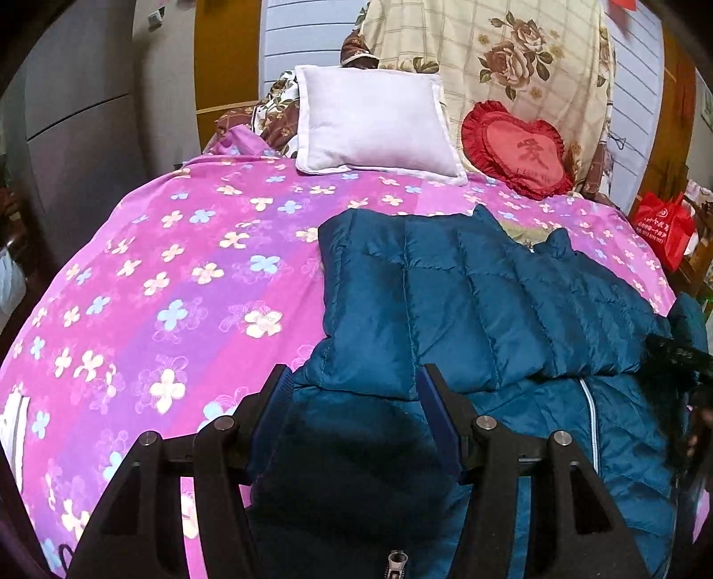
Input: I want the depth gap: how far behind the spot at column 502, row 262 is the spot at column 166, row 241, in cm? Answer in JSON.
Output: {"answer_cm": 7}
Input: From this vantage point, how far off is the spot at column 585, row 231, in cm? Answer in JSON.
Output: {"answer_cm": 50}
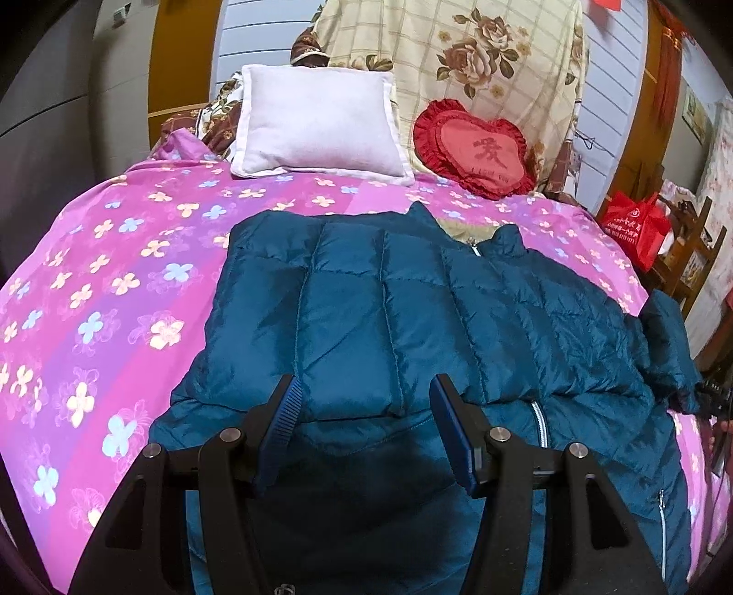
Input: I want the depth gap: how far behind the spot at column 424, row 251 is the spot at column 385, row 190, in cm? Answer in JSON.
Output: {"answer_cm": 25}
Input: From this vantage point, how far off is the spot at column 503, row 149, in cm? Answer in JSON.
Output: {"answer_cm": 75}
